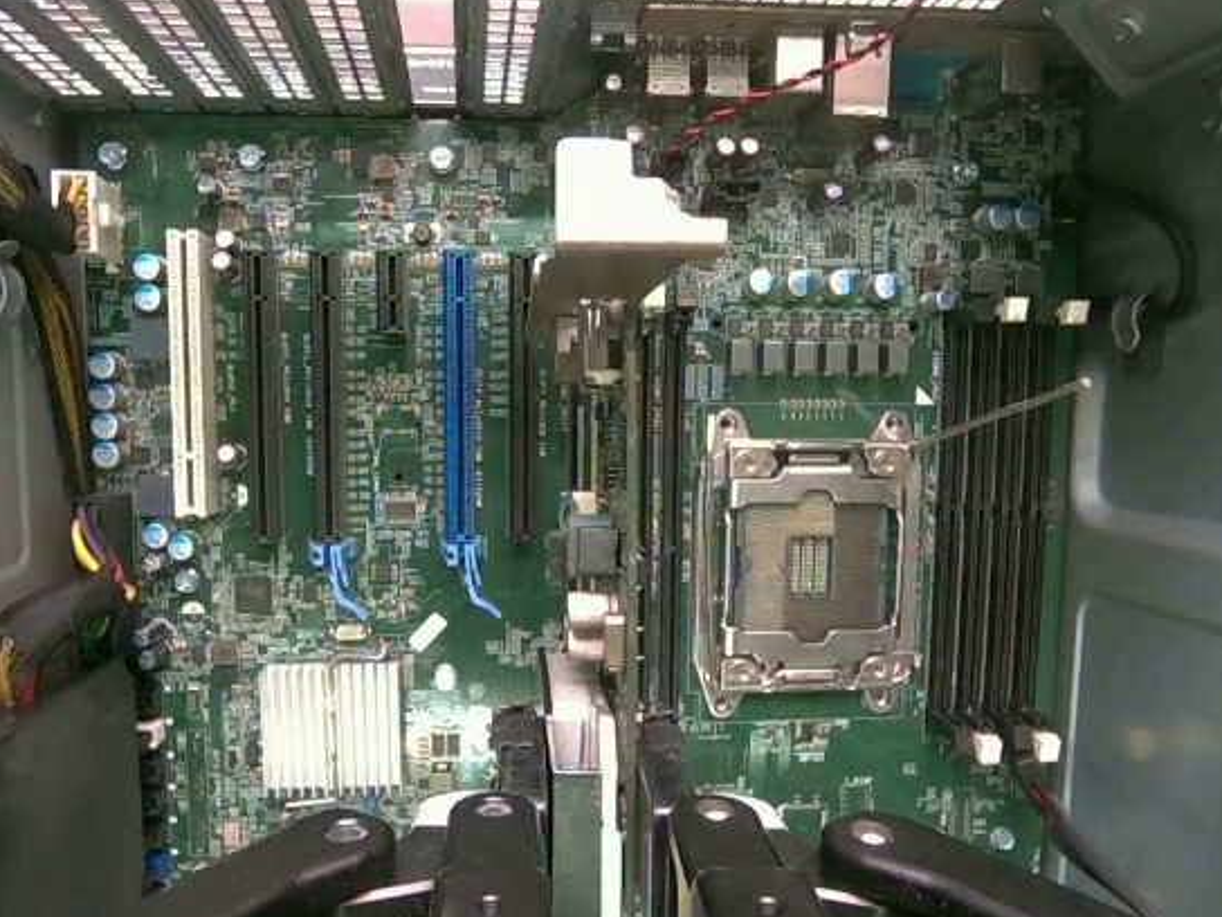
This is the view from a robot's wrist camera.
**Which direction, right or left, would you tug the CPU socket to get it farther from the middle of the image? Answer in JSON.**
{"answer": "right"}

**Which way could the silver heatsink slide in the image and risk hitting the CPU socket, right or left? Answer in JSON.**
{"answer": "right"}

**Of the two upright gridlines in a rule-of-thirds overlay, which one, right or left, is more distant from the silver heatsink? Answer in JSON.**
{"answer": "right"}

